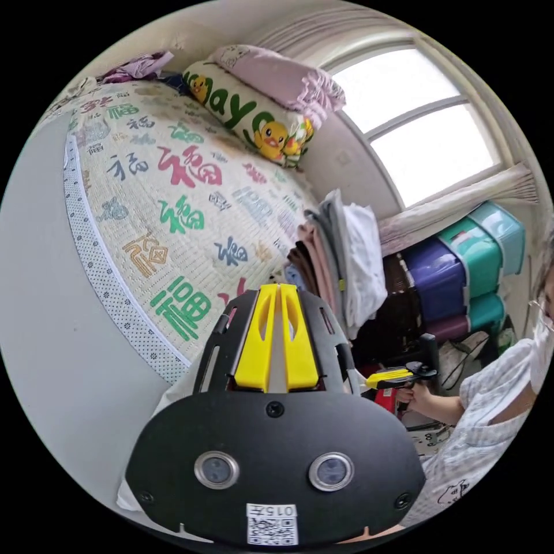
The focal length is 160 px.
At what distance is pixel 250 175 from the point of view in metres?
0.521

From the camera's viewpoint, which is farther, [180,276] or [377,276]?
[377,276]

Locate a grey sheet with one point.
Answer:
[41,300]

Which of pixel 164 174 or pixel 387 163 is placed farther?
pixel 387 163

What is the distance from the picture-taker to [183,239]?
0.903 ft

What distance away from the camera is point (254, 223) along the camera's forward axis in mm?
441

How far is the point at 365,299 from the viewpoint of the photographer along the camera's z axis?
36.3 cm

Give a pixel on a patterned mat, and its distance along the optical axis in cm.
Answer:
[173, 190], 28.3 cm

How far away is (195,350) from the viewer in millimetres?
233

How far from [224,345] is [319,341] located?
0.155ft

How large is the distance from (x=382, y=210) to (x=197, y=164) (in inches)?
44.97

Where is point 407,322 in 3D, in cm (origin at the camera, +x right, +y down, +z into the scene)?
(74.8, 23.2, 75.0)

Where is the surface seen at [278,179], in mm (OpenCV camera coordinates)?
(-4, -497, 688)

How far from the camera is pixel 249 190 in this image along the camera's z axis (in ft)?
1.570

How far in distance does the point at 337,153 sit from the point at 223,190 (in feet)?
3.077

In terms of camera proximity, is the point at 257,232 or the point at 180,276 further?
the point at 257,232

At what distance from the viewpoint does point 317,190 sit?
1.059 m

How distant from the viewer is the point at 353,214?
41.0 cm

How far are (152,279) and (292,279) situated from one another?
291 mm
